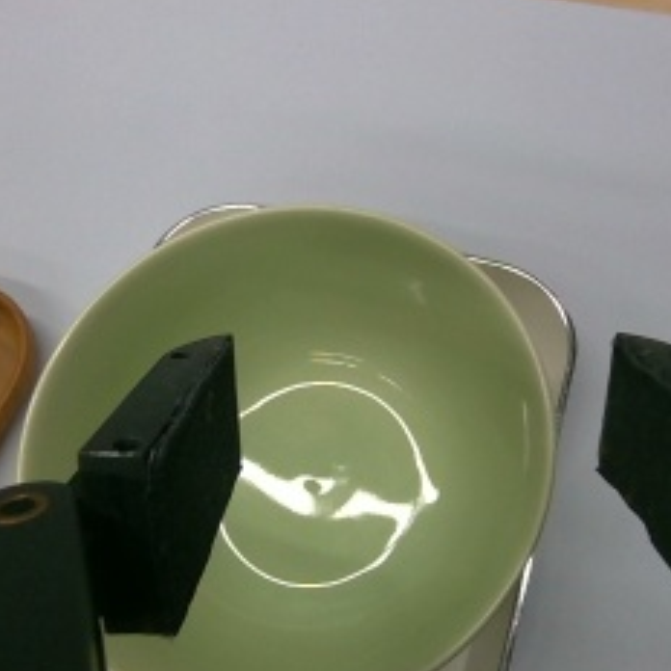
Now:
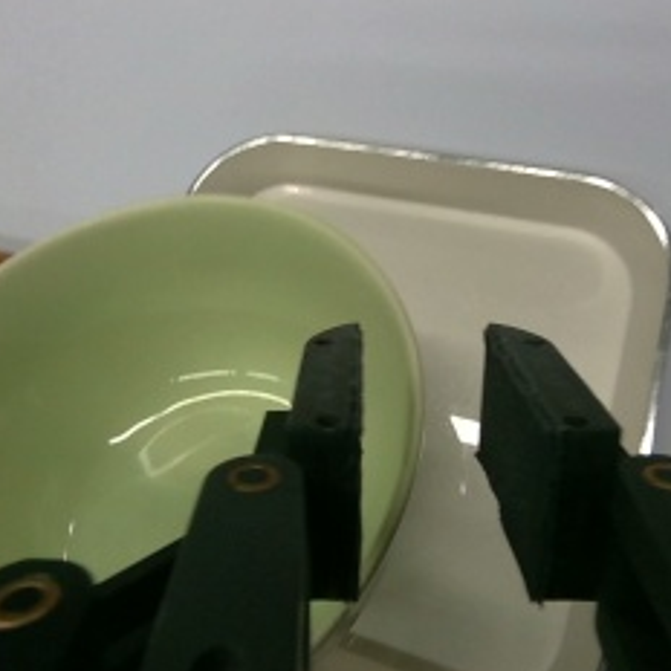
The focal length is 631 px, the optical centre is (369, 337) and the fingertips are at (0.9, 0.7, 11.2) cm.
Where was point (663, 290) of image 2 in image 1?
[563, 363]
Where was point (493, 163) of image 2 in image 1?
[431, 240]
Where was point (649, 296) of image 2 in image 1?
[551, 366]
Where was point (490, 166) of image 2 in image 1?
[429, 241]
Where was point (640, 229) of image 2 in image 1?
[546, 310]
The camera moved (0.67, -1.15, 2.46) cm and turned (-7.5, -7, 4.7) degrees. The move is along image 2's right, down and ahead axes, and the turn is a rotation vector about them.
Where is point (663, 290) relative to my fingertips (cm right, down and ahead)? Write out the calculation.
Match in image 1: (563, 363)
Lens distortion: small
With the camera's turn undone = (563, 363) rotated by (7.5, 7, -4.7) degrees = (650, 259)
Disparity in y = 259 - 290 = -31 px
Pixels from centre = 259 - 337 = -78 px
Depth = (focal length * move down - pixels from centre * move ahead) / disparity = (631 * (-1.15) - (-78) * 2.46) / (-31) = (-725.65 - (-191.88)) / (-31) = -533.77 / (-31) = 17.2 cm
Right of the camera = (x - centre x) * depth / focal length = (663 - 369) * 17.2 / 631 = 8.0 cm
Down from the camera = (y - centre y) * depth / focal length = (290 - 337) * 17.2 / 631 = -1.3 cm
Offset = (right, down, depth) - fingertips = (8.0, -1.3, 17.2) - (0.9, 0.7, 11.2) = (7.1, -2.0, 6.0) cm
Would closing now pinch that exact spot? no
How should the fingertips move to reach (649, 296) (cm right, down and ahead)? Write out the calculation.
Match in image 1: (551, 366)
Lens distortion: small
With the camera's turn undone = (551, 366) rotated by (7.5, 7, -4.7) degrees = (637, 264)
Disparity in y = 264 - 296 = -32 px
Pixels from centre = 264 - 337 = -73 px
Depth = (focal length * move down - pixels from centre * move ahead) / disparity = (631 * (-1.15) - (-73) * 2.46) / (-32) = (-725.65 - (-179.58)) / (-32) = -546.07 / (-32) = 17.1 cm
Right of the camera = (x - centre x) * depth / focal length = (649 - 369) * 17.1 / 631 = 7.6 cm
Down from the camera = (y - centre y) * depth / focal length = (296 - 337) * 17.1 / 631 = -1.1 cm
Offset = (right, down, depth) - fingertips = (7.6, -1.1, 17.1) - (0.9, 0.7, 11.2) = (6.7, -1.8, 5.9) cm
Would closing now pinch that exact spot? no
